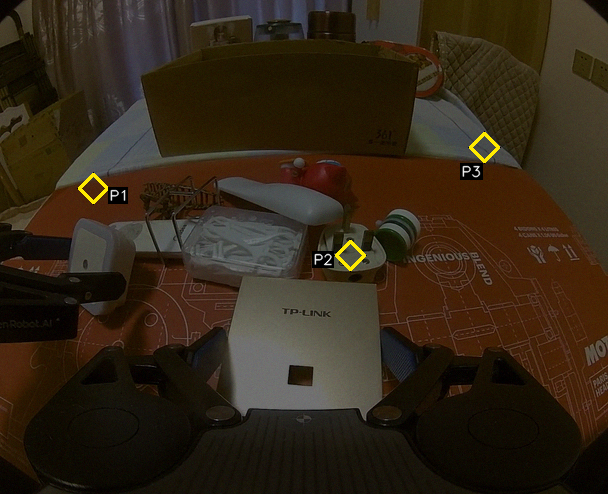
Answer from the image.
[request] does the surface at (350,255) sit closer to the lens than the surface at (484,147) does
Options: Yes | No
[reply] Yes
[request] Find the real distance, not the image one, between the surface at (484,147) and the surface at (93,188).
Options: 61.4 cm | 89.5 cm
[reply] 61.4 cm
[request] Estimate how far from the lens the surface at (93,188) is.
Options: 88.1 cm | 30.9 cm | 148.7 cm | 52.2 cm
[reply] 30.9 cm
